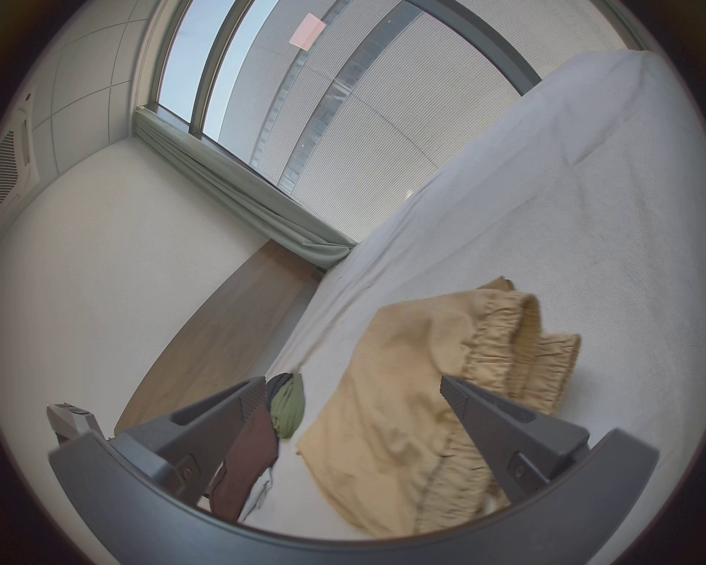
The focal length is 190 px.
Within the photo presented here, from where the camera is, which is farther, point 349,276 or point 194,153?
point 194,153

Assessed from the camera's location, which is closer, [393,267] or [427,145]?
[393,267]

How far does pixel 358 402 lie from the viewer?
164mm

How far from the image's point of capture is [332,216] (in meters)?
1.18

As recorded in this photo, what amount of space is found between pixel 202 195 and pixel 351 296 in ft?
4.77

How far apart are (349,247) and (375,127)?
0.71m

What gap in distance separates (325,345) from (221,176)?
1.31m

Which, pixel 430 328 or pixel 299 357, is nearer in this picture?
pixel 430 328

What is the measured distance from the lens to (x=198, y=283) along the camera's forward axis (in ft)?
2.94

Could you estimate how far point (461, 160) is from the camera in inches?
21.30

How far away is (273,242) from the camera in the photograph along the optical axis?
1.26 meters

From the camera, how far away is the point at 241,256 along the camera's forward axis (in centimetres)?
113.1

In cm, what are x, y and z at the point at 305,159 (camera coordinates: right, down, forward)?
(-27.9, -74.7, 100.6)

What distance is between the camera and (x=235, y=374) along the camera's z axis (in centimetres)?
77.6

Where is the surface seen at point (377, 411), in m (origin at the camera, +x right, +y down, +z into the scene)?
(0.021, 0.104, 0.138)

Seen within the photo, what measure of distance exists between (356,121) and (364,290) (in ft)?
3.01

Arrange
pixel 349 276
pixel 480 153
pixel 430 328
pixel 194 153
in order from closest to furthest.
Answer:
pixel 430 328
pixel 480 153
pixel 349 276
pixel 194 153

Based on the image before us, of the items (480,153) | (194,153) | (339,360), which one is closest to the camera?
(339,360)

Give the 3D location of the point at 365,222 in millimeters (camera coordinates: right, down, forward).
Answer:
(89, -382, 1159)

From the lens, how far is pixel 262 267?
1.14 meters

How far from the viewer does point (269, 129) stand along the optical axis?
92.0 cm

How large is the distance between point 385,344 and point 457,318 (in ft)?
0.32

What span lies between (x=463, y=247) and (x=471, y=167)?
14.03 inches
